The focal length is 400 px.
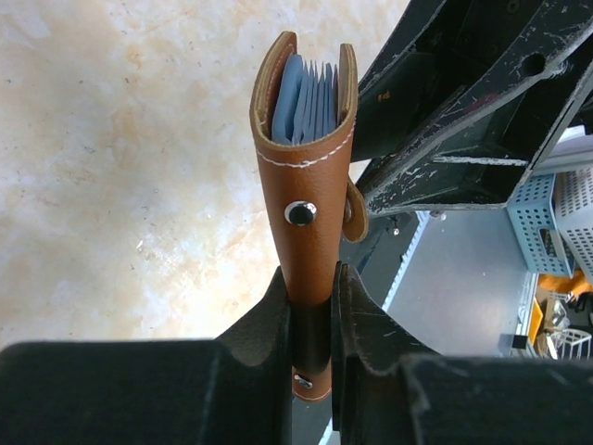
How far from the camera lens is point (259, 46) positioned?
1.147 ft

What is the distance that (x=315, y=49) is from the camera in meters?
0.403

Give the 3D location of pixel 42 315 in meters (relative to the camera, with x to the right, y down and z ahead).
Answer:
(-0.136, 0.050, 0.221)

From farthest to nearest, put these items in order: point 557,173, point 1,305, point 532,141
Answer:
point 557,173 → point 1,305 → point 532,141

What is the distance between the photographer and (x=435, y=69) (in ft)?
0.594

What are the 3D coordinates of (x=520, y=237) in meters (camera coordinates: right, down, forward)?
(0.470, 0.032, 0.811)

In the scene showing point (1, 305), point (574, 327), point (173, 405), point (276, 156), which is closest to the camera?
point (173, 405)

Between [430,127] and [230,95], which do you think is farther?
[230,95]

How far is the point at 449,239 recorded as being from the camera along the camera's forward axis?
0.585 m

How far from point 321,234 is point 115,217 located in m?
0.198

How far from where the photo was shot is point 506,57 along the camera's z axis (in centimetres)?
13.8

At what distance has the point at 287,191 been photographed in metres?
0.085

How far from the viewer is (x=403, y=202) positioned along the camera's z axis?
16.1 centimetres

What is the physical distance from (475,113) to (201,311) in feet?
0.735

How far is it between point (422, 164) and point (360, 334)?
88mm

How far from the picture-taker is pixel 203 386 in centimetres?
3.2

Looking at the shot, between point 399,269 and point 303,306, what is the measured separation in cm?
39.0

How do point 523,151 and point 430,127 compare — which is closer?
point 430,127

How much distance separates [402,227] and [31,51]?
0.392 metres

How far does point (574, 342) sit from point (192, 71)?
4035 mm

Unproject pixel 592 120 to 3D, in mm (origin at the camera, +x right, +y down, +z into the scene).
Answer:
(190, -66, 244)

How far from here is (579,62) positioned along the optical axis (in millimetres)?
139
